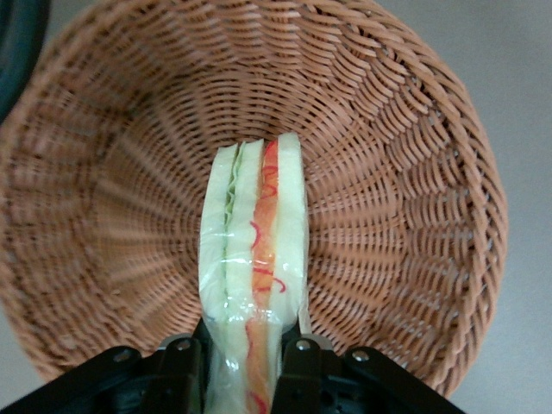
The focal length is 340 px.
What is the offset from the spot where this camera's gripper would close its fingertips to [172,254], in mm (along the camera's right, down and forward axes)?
(-62, -22, 69)

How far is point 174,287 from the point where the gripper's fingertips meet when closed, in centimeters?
9.4

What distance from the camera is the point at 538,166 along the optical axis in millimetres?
211

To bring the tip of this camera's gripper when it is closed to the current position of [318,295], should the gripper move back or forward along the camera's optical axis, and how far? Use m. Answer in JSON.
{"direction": "forward", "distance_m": 0.058}

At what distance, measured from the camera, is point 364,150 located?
20.7 centimetres

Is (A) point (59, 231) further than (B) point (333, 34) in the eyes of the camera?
Yes

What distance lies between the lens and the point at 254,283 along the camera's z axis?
0.134 m

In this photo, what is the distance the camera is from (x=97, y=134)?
222 millimetres

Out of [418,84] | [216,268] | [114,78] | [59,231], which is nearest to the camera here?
[216,268]

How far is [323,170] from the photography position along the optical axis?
0.688 ft

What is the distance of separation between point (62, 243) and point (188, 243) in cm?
8.5

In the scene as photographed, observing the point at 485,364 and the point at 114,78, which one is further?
the point at 485,364

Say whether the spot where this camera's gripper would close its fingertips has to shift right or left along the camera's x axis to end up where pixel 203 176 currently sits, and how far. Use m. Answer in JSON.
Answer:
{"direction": "left", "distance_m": 0.038}

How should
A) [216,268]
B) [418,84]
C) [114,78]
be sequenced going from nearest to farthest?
1. [216,268]
2. [418,84]
3. [114,78]

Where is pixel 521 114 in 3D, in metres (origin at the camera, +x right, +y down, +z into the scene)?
(0.152, -0.061, 0.208)

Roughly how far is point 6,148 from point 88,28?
0.085 meters

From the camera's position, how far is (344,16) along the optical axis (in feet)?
0.533

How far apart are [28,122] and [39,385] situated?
0.213 metres

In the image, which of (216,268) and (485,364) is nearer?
(216,268)

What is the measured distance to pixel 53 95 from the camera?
19.3 centimetres

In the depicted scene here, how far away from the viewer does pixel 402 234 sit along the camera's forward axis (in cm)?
21.2

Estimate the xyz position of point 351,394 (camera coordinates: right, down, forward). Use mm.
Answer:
(23, 57, 103)

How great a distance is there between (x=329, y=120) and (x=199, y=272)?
126 millimetres

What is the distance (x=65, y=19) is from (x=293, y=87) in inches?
6.70

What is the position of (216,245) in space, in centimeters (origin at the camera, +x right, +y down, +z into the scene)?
(-2.6, 1.4, 14.2)

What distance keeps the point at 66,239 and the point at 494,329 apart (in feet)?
0.983

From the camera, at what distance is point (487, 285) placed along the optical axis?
0.169 metres
